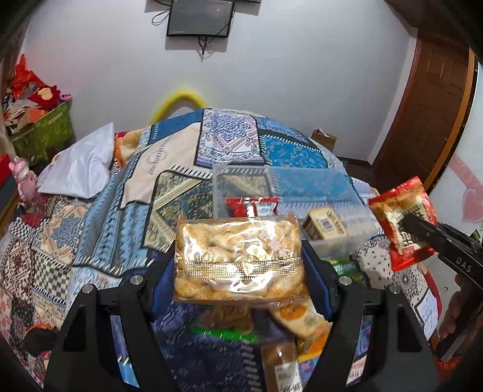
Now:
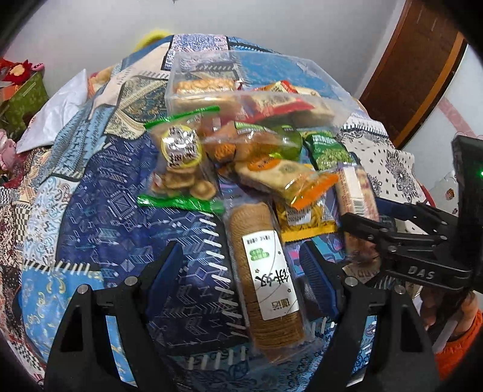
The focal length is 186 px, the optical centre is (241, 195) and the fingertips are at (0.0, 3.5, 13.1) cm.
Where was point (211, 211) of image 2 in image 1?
[250, 341]
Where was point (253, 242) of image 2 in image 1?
[281, 370]
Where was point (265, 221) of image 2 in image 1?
[290, 356]
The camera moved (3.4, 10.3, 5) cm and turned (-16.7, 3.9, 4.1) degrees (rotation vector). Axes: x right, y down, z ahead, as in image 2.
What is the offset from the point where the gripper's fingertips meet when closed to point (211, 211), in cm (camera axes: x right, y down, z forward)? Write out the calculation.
In image 1: (250, 341)
Lens distortion: too large to triangulate
Depth by eye ≈ 16.4 cm
Right of the camera = (x − centre x) × depth / focal length = (211 − 241) × 16.4 / 186 = -2.6 cm
Down from the camera = (y − centre y) × depth / focal length = (211 − 195) × 16.4 / 186 = 1.4 cm
Offset = (right, down, depth) − fingertips = (-2.6, 1.4, 16.4) − (0.0, 3.5, 13.1) = (-2.6, -2.1, 3.3) cm
Between the fingers? no
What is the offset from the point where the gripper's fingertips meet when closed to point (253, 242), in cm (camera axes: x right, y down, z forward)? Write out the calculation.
In image 1: (281, 370)
Lens distortion: too large to triangulate
Depth by eye ≈ 12.2 cm
Right of the camera = (x − centre x) × depth / focal length = (253 − 241) × 12.2 / 186 = 0.8 cm
Down from the camera = (y − centre y) × depth / focal length = (242 − 195) × 12.2 / 186 = 3.1 cm
Offset = (right, down, depth) − fingertips = (0.8, 3.1, 12.2) − (0.0, 3.5, 13.1) = (0.8, -0.4, -0.9) cm
Between the fingers? yes
